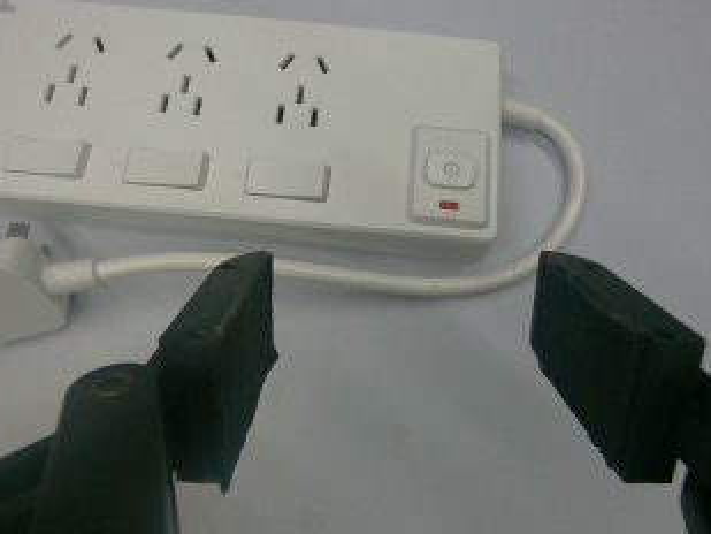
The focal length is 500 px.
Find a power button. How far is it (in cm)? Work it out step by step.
Location: (452, 166)
Edges: (426, 170), (475, 170)
Size in pixels = 475 - 426 = 49 px
Actual size ~ 1.7 cm
Depth = focal length * actual size / size in pixels = 500 * 1.7 / 49 = 17.3 cm
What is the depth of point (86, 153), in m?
0.18
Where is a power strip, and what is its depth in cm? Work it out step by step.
Location: (224, 125)
Edges: (199, 231), (220, 16)
Size in pixels = sqrt((220 - 199)**2 + (231 - 16)**2) = 216 px
Actual size ~ 8.8 cm
Depth = focal length * actual size / size in pixels = 500 * 8.8 / 216 = 20.4 cm
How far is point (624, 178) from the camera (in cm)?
20.7
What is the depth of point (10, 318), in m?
0.17
